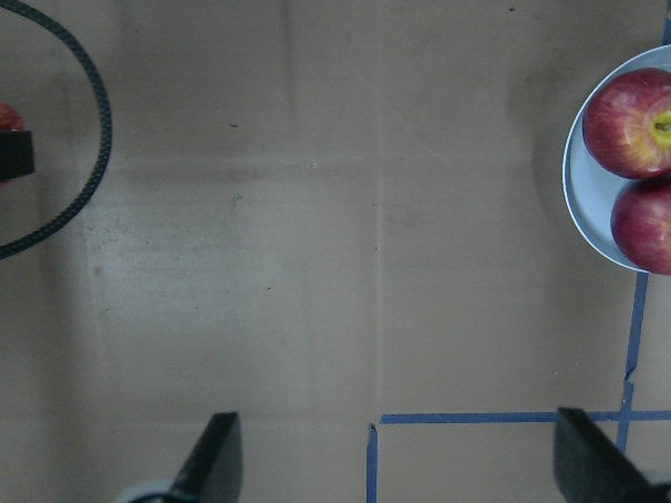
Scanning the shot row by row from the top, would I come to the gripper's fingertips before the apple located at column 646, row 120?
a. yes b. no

b

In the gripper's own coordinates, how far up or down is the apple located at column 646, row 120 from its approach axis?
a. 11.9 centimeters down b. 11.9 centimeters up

b

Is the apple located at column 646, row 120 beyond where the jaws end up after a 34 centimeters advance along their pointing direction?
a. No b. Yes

a

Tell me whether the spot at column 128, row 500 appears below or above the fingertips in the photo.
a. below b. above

a

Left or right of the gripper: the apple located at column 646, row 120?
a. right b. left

a

